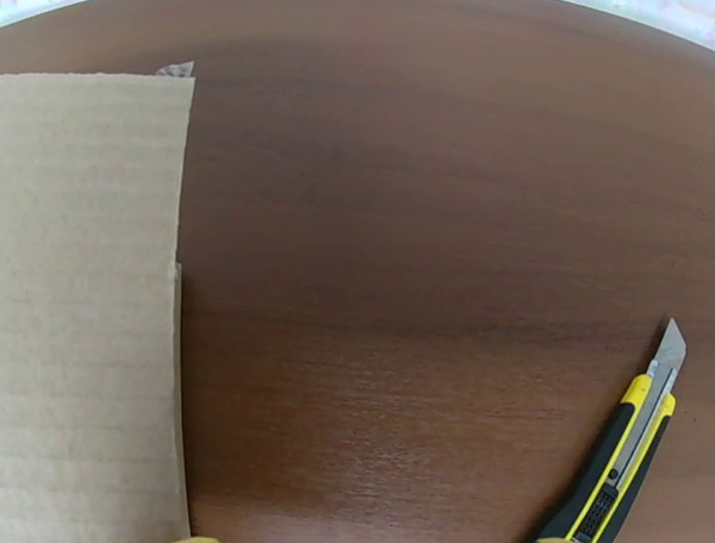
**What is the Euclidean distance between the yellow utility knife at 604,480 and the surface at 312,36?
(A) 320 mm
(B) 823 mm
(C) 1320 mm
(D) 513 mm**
(A) 320 mm

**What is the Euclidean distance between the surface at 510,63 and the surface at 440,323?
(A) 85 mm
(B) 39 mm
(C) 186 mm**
(C) 186 mm

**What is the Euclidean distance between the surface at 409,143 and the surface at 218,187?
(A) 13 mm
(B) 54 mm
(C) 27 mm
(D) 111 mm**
(D) 111 mm

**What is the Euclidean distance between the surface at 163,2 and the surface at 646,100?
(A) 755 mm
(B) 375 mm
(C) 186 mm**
(B) 375 mm

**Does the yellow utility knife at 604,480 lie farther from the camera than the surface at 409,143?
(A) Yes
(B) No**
(B) No

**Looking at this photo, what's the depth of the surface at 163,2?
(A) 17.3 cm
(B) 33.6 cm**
(B) 33.6 cm

